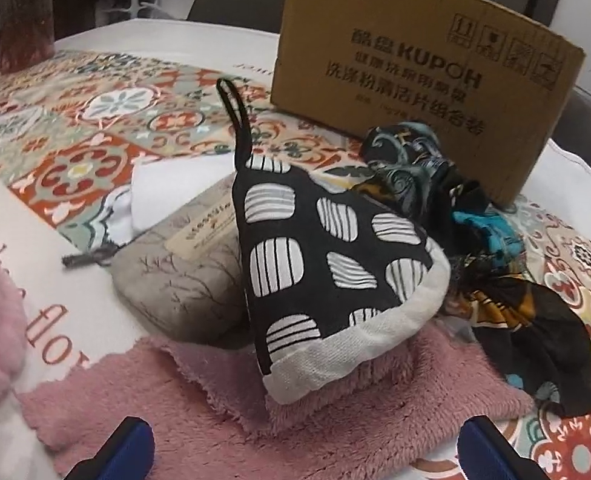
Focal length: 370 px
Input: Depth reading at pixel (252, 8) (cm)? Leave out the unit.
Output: 72.5
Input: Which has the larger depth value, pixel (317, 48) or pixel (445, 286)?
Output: pixel (317, 48)
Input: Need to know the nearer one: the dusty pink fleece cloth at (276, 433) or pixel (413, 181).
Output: dusty pink fleece cloth at (276, 433)
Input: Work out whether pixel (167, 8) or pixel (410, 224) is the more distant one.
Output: pixel (167, 8)
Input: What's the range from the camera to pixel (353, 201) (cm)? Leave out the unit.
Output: 14.3
